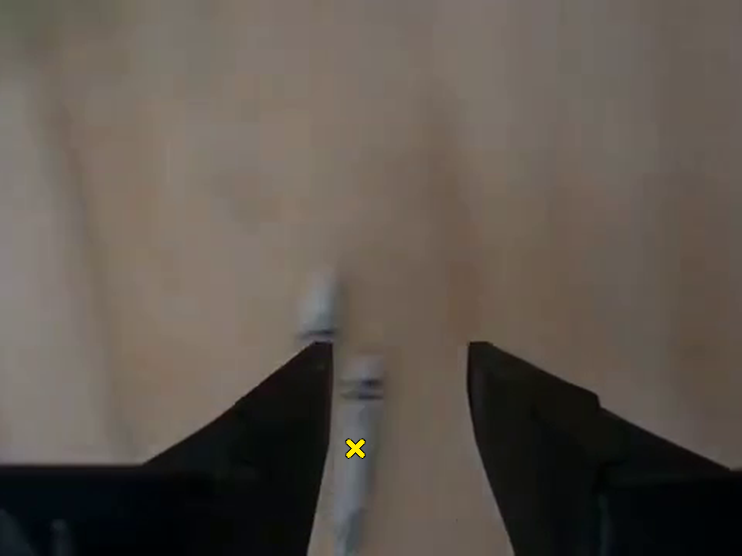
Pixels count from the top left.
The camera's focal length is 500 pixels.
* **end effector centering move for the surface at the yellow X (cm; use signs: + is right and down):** (-1, 5)
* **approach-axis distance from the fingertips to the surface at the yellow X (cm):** 4
